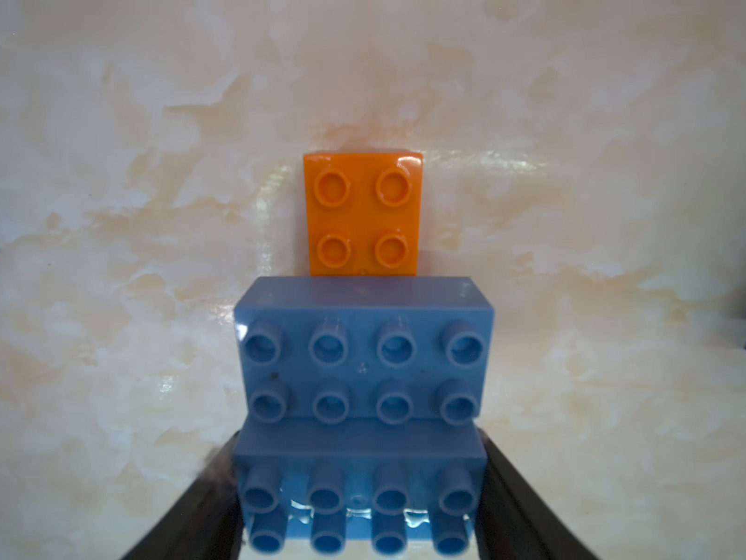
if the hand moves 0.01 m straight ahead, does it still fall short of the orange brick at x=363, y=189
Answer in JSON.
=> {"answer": true}
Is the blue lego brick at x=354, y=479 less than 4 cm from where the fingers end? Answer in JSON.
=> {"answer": true}
